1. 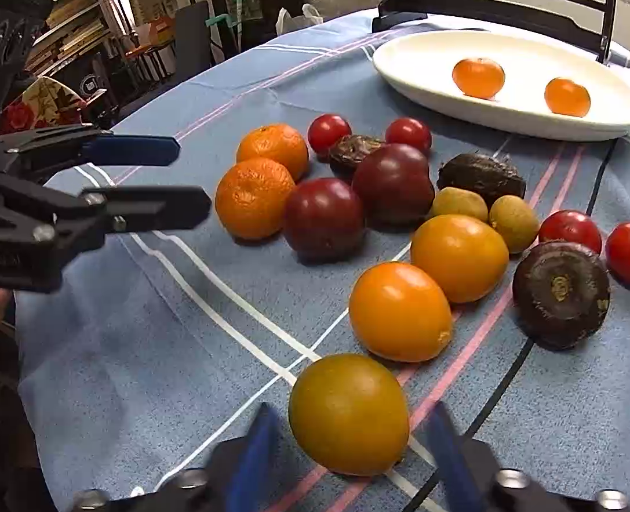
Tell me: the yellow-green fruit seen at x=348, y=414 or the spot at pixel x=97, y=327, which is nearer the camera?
the yellow-green fruit seen at x=348, y=414
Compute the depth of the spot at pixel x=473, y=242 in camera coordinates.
about 12.7 cm
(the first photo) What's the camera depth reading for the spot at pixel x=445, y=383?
about 11.7 cm
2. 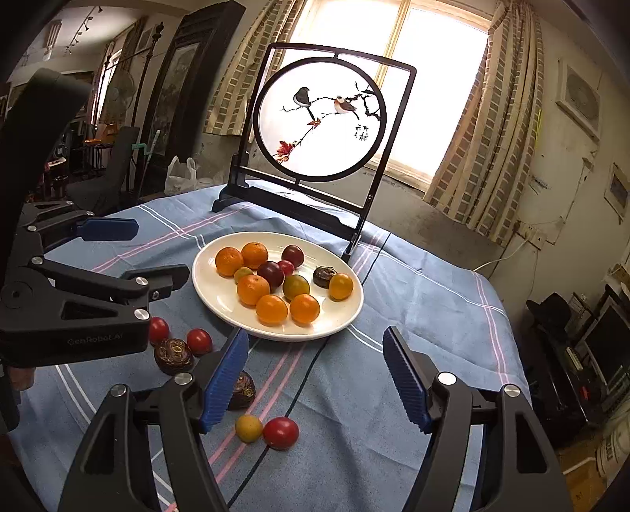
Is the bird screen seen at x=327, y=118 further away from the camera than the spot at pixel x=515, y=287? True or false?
false
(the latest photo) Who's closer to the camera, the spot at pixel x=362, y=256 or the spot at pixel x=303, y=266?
the spot at pixel x=303, y=266
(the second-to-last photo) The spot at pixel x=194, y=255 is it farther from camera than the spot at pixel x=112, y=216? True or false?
true
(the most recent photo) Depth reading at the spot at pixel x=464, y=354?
about 34.6 cm
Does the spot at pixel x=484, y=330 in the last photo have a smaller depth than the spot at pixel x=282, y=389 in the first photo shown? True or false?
false
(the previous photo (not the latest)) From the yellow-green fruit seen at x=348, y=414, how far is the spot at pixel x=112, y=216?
about 10.3 cm
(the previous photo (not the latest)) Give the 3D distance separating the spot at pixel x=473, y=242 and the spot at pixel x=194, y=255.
about 14.4 cm
